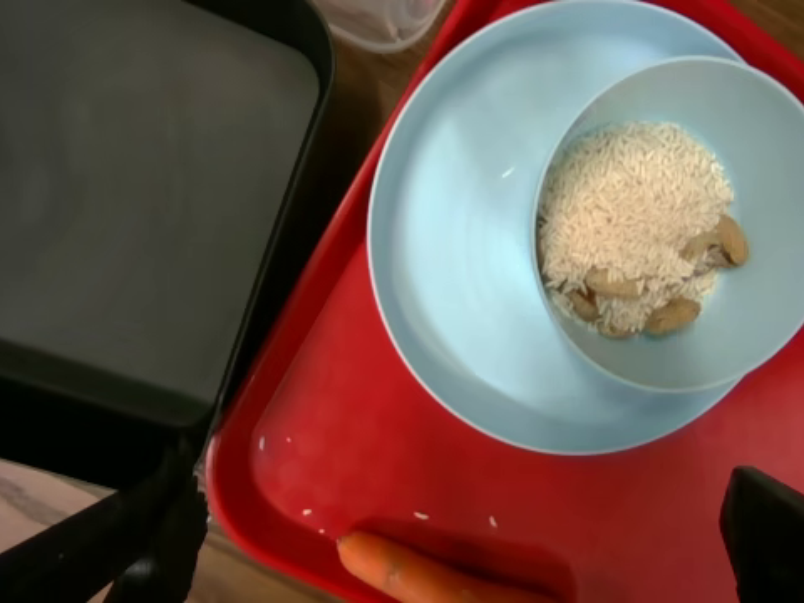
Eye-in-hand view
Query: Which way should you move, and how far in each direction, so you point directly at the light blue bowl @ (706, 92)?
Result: right by 9.1 centimeters; up by 5.4 centimeters
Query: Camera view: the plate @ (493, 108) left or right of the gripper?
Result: right
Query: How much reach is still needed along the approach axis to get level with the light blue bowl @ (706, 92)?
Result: 14.5 centimeters
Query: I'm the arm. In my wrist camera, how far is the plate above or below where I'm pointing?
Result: up by 4.5 centimeters
